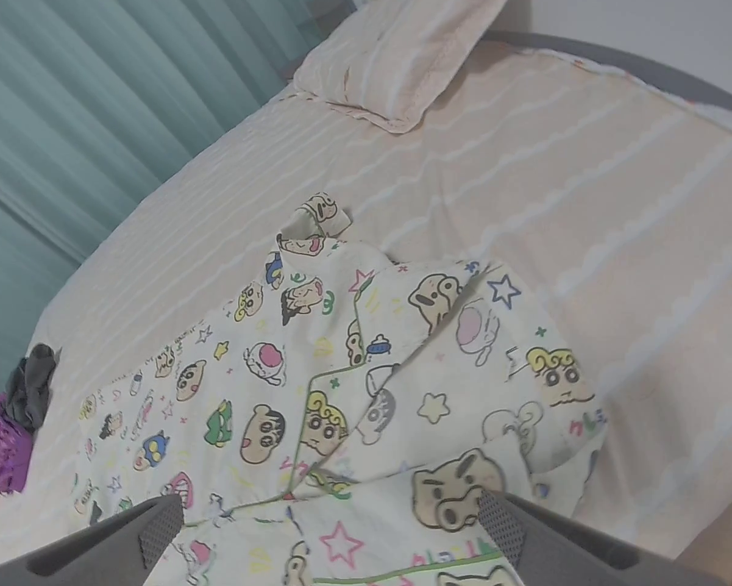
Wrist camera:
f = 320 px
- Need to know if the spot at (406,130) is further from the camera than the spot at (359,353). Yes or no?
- yes
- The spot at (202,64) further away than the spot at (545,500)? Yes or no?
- yes
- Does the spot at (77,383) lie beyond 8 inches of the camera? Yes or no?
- yes
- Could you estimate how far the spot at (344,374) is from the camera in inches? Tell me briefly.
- Around 9.6 inches.
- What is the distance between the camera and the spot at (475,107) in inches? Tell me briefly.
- Somewhere near 17.7 inches.
